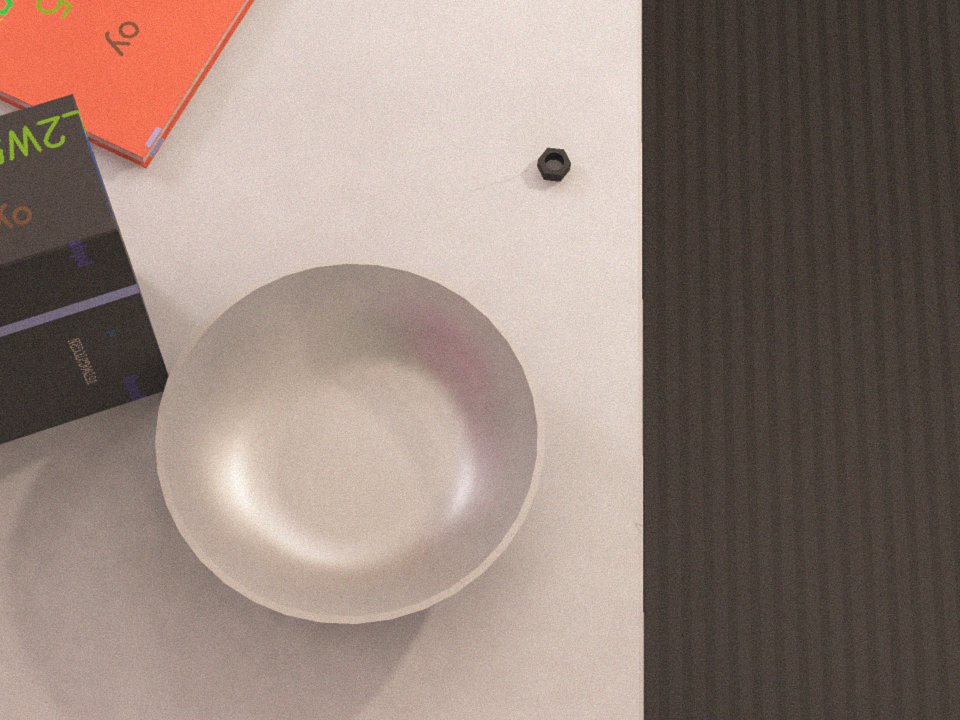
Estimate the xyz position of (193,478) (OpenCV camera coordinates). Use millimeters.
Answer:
(-115, 47, 784)

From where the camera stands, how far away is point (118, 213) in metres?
0.852

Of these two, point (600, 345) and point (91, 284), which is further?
point (600, 345)

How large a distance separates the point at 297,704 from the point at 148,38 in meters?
0.306

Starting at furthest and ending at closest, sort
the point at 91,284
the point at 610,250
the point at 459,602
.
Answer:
the point at 610,250 → the point at 459,602 → the point at 91,284

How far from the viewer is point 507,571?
79.5 centimetres

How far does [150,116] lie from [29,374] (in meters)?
0.153

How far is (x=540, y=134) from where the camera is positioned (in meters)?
0.871

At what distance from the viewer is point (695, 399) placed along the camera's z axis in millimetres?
1519

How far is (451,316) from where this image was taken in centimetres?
80.6

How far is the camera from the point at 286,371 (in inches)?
32.16

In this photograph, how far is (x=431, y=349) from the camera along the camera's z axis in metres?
0.816

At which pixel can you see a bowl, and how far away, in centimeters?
[350, 440], 81.1 centimeters

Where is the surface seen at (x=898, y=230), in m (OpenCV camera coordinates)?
(0.337, -0.104, 1.577)

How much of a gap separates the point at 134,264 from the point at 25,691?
0.188 m

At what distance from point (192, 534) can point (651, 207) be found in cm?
88.0

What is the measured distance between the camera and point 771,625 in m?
1.453
